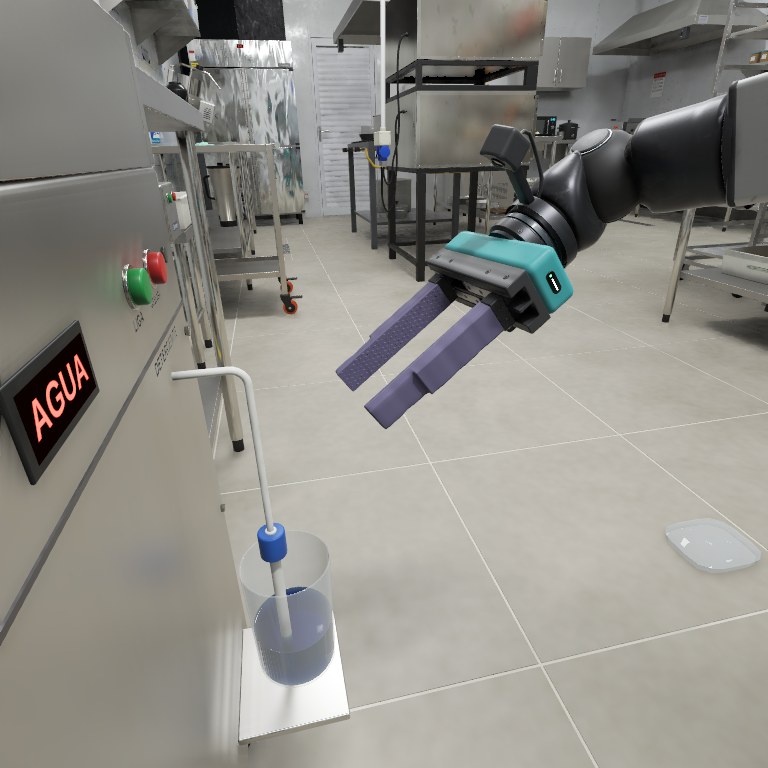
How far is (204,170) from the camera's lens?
6.286 meters

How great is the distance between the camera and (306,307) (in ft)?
9.188

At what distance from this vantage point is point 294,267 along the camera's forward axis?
12.466 ft

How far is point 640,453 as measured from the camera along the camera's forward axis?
1396 millimetres

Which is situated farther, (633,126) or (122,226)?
(633,126)

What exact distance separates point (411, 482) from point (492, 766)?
66.8cm

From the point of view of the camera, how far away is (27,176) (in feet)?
0.662

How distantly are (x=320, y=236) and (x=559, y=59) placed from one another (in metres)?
4.055

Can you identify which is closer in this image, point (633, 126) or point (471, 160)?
point (471, 160)

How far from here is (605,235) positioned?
484.5 cm

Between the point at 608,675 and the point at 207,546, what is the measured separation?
0.711 meters

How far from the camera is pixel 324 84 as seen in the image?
20.308ft

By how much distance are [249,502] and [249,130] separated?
5472 mm

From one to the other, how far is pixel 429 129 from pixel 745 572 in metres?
2.726

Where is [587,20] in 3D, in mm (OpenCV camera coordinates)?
(2696, -4815, 6543)

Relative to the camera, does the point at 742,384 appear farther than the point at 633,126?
No

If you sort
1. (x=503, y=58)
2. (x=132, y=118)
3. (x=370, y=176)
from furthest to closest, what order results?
(x=370, y=176) → (x=503, y=58) → (x=132, y=118)

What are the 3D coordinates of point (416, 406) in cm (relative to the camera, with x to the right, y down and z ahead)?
(11.1, 7.7, 168.4)

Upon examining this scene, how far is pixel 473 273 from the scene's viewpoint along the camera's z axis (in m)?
0.389

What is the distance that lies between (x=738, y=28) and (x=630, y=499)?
6.589m

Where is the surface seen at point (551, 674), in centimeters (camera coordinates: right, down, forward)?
(27.7, 48.0, 81.6)

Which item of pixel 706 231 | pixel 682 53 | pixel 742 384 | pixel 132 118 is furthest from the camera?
pixel 682 53

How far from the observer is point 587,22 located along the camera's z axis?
21.498ft
